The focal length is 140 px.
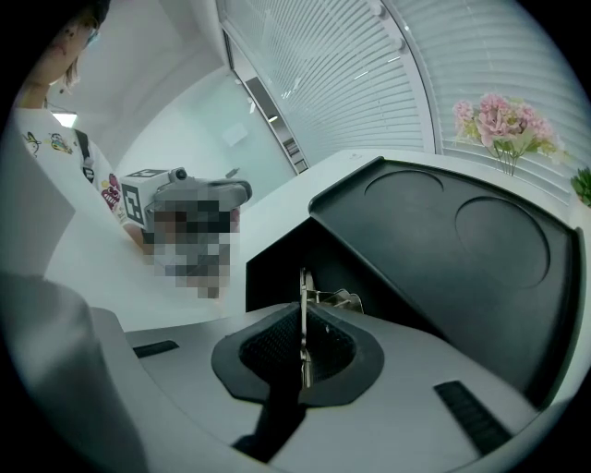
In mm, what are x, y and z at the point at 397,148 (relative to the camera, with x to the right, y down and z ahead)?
(313, -269, 346)

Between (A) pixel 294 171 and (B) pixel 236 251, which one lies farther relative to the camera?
(A) pixel 294 171

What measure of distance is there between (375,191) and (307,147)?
1.05 meters

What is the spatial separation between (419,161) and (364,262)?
1.136 feet

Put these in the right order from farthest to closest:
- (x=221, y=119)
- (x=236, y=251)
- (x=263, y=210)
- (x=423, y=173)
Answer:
1. (x=221, y=119)
2. (x=263, y=210)
3. (x=236, y=251)
4. (x=423, y=173)

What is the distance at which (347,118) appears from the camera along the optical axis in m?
0.45

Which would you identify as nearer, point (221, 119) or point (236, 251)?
point (236, 251)

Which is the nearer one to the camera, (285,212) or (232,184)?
(232,184)

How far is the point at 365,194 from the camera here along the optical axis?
147 mm

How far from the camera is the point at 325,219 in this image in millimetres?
149

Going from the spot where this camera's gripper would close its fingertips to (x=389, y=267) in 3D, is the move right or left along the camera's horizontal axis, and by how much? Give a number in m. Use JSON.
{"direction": "right", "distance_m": 0.067}

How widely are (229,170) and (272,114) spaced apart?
100.7cm

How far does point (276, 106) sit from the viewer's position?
918 mm

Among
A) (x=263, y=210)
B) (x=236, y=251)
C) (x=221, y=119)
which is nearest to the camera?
(x=236, y=251)

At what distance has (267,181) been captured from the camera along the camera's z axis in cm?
200.7

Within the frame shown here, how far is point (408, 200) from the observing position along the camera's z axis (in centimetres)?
10.9

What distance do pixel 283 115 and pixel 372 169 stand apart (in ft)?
3.92

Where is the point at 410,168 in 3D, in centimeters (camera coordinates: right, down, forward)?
(13.6, -7.8, 13.3)

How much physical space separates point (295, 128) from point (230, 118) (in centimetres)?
125.2

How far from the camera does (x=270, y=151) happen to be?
181.6 centimetres

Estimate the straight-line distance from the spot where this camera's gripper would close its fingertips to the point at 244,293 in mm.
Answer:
164

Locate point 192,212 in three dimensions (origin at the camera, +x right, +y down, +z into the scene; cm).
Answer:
(-13.1, -2.6, 14.6)

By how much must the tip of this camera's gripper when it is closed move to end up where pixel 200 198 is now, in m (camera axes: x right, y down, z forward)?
(-0.107, -0.093, 0.033)

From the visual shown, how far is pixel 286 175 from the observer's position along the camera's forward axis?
206.4 centimetres

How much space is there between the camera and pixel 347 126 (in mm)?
484

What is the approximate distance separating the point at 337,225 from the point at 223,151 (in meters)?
2.15

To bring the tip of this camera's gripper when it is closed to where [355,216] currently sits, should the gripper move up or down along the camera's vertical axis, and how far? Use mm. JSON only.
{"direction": "up", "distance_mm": 69}
